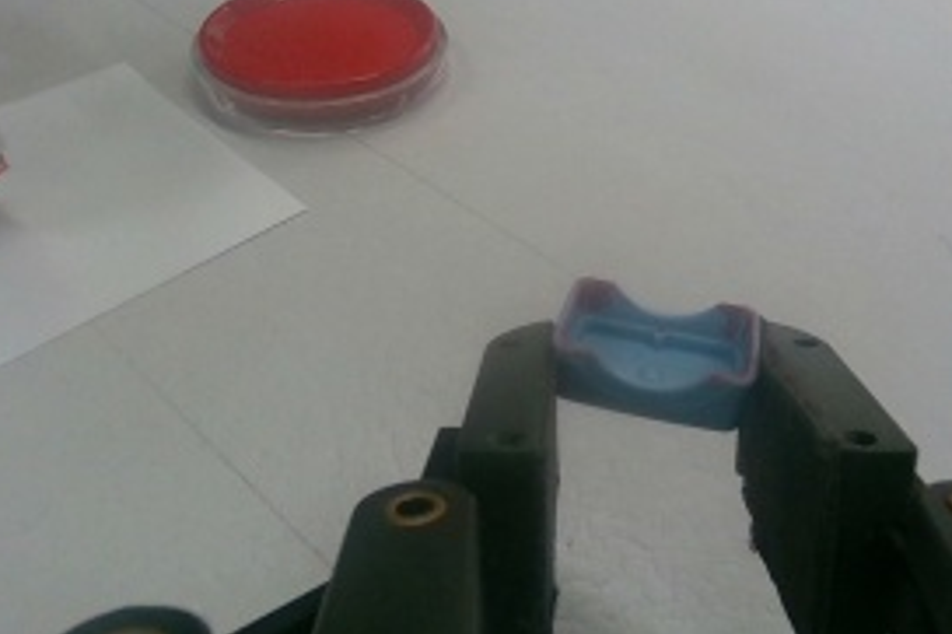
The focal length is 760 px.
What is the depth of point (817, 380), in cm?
8.2
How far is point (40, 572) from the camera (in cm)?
13.8
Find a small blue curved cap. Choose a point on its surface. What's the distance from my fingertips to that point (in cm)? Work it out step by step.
Where the fingertips would meet: pixel (643, 386), depth: about 11.2 cm
Small blue curved cap: pixel (663, 369), depth: about 8.3 cm
Ahead = object depth - fingertip depth = 8.3 - 11.2 = -2.9 cm
Right of the fingertips: about 0.0 cm
Down from the fingertips: about -0.4 cm
Total distance = sqrt(ahead^2 + right^2 + down^2) = sqrt((-2.9)^2 + 0.0^2 + (-0.4)^2) = 2.9 cm
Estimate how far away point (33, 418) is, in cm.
16.0
